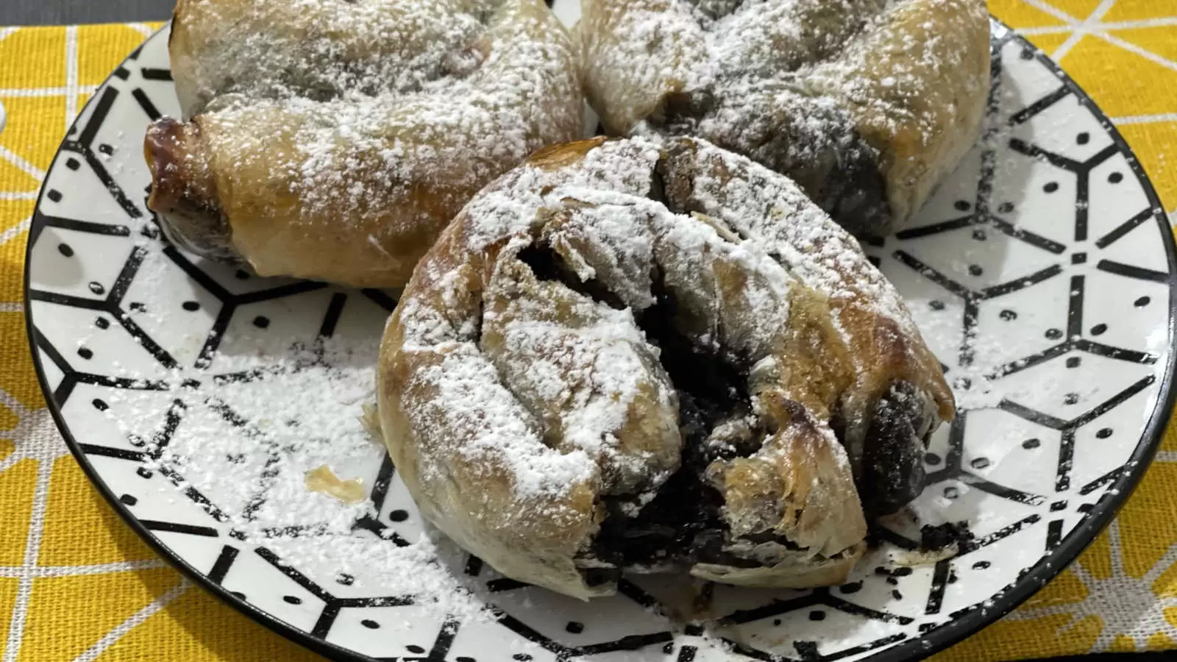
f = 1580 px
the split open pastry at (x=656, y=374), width 100 millimetres
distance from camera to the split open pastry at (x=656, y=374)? 274 millimetres
